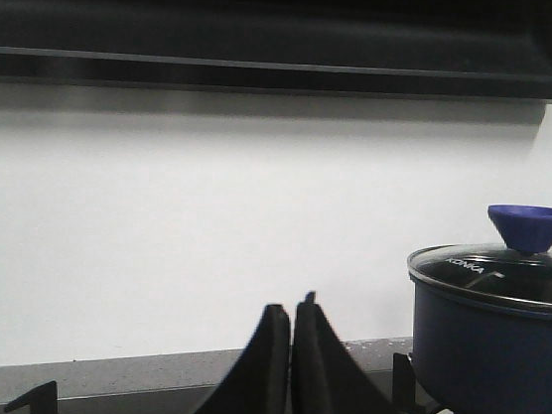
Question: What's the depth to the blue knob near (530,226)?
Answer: 333 mm, roughly.

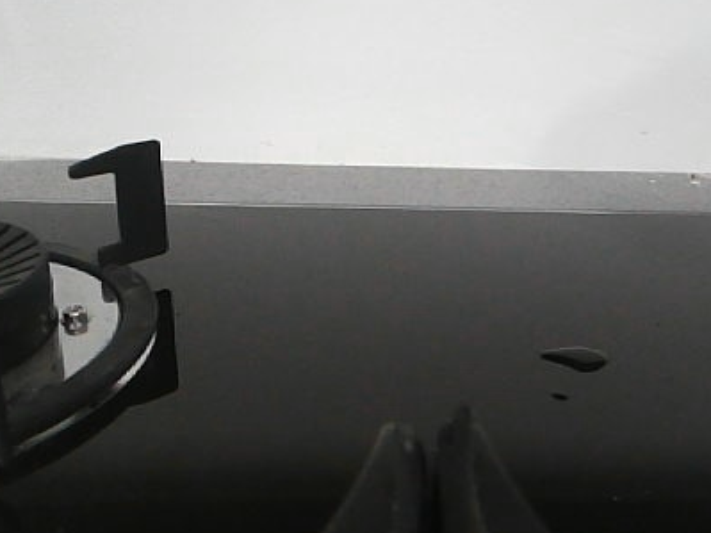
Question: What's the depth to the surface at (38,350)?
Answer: 320 mm, roughly.

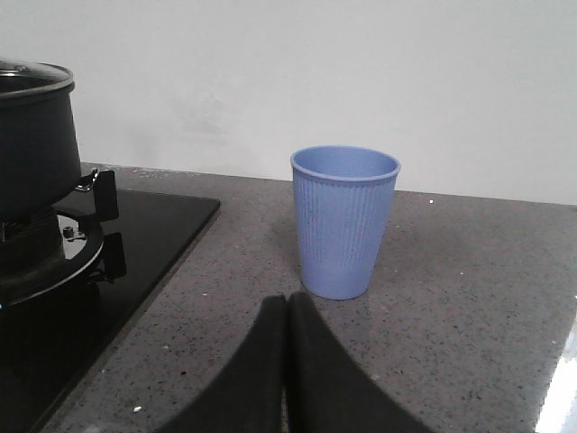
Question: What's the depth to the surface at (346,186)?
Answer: 293 mm, roughly.

